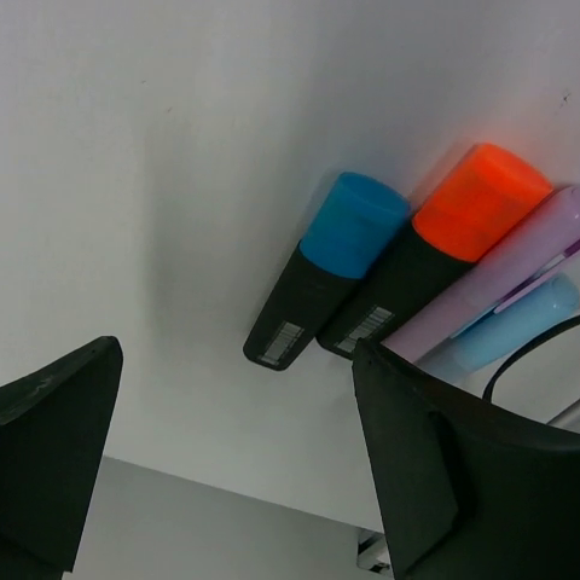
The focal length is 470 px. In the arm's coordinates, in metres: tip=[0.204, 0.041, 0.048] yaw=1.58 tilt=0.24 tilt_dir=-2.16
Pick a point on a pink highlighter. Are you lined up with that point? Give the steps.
Pink highlighter: pixel (555, 235)
Going straight down, the gripper lands at: (264, 251)
Offset right in the image ≈ 0.090 m
Offset up in the image ≈ 0.032 m
Image right, in the arm's axes = (cos(yaw), sin(yaw)) = (cos(1.58), sin(1.58)) = (-0.009, 1.000)
Image up, in the arm's axes = (-sin(yaw), cos(yaw)) = (-1.000, -0.009)
Move = offset right × image right + offset up × image up = 0.090 × (-0.009, 1.000) + 0.032 × (-1.000, -0.009) = (-0.033, 0.090) m
Goal = tip + move = (0.204, 0.041) + (-0.033, 0.090) = (0.171, 0.131) m
Distance to move = √((-0.033)² + 0.090²) = 0.096 m
Lined up (within 0.02 m)? 0.096 ≥ 0.02, so no
